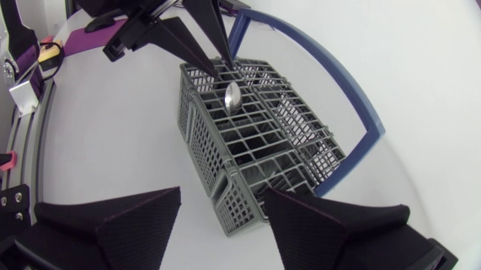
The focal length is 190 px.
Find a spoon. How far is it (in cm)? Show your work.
Pixel: (232, 96)
Edges: (233, 82), (233, 113)
Span in the image = 113 - 82 = 31 px
Actual span ≈ 3.3 cm
Depth = focal length * actual span / span in the image = 190 * 3.3 / 31 = 20.2 cm
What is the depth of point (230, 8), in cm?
81.7
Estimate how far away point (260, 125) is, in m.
0.203
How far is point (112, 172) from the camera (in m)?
0.248
